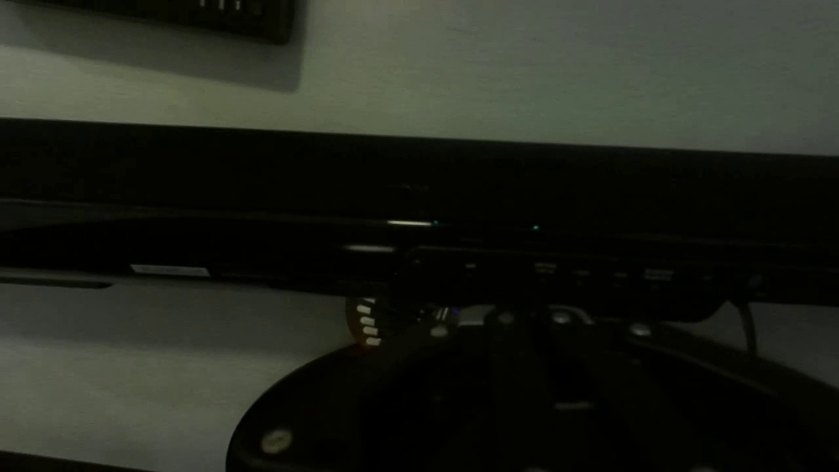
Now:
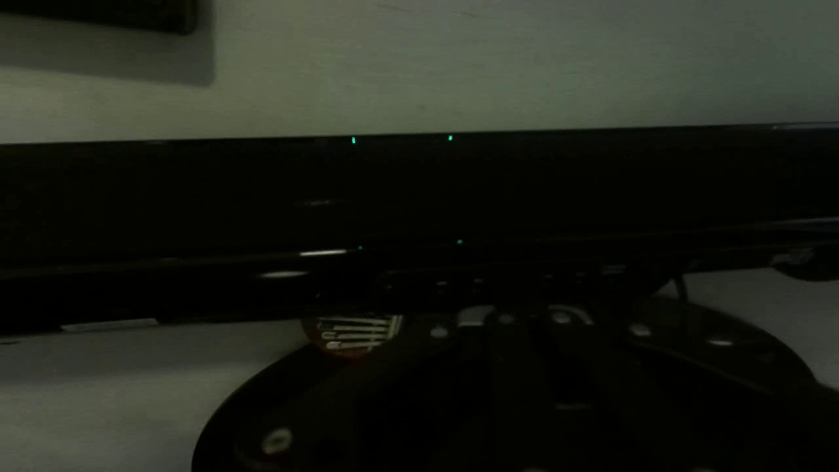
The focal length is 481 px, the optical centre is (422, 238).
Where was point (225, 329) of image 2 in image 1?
[277, 318]
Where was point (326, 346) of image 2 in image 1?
[366, 342]
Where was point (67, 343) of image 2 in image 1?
[144, 311]
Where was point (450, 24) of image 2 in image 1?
[514, 47]
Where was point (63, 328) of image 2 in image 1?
[132, 267]
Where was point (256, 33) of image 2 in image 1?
[339, 48]
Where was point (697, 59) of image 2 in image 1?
[776, 91]
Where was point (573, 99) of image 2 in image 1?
[636, 124]
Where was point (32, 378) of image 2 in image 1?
[110, 341]
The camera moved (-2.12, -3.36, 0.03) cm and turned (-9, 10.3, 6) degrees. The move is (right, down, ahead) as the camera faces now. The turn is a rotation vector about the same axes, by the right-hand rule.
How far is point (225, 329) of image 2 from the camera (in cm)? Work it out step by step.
Match in image 1: (277, 318)
Lens distortion: small
Corrected for the turn = (277, 318) rotated by (9, -10.3, -6) degrees = (186, 265)
Parallax in y = 265 - 329 = -64 px
Pixels from centre = 265 - 238 = 27 px
Depth = (focal length * move down - pixels from centre * move ahead) / parallax = (481 * (-3.36) - 27 * 0.03) / (-64) = (-1616.16 - 0.81) / (-64) = -1616.97 / (-64) = 25.3 cm
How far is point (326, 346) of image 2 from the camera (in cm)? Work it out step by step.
Match in image 1: (366, 342)
Lens distortion: small
Corrected for the turn = (366, 342) rotated by (9, -10.3, -6) degrees = (285, 277)
Parallax in y = 277 - 346 = -69 px
Pixels from centre = 277 - 238 = 39 px
Depth = (focal length * move down - pixels from centre * move ahead) / parallax = (481 * (-3.36) - 39 * 0.03) / (-69) = (-1616.16 - 1.17) / (-69) = -1617.33 / (-69) = 23.4 cm
